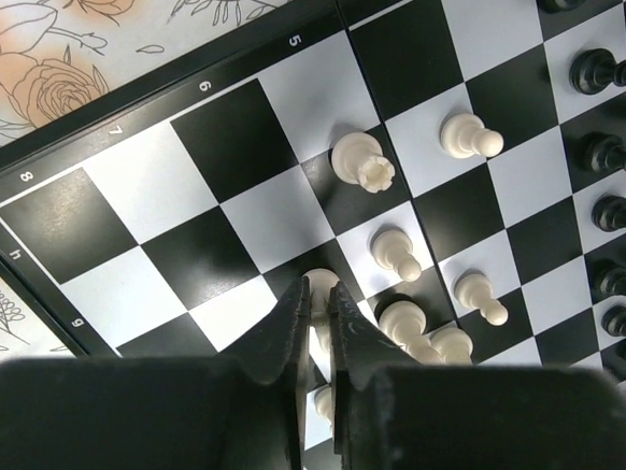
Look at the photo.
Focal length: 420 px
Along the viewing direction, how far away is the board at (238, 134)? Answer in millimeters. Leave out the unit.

139

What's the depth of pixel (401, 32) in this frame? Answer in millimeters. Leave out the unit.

135

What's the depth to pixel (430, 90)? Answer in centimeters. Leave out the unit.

14.4

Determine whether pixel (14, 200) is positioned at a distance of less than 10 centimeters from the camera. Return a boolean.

False

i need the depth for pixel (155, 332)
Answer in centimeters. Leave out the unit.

16.2

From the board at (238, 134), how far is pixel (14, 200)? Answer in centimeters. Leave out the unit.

7.4

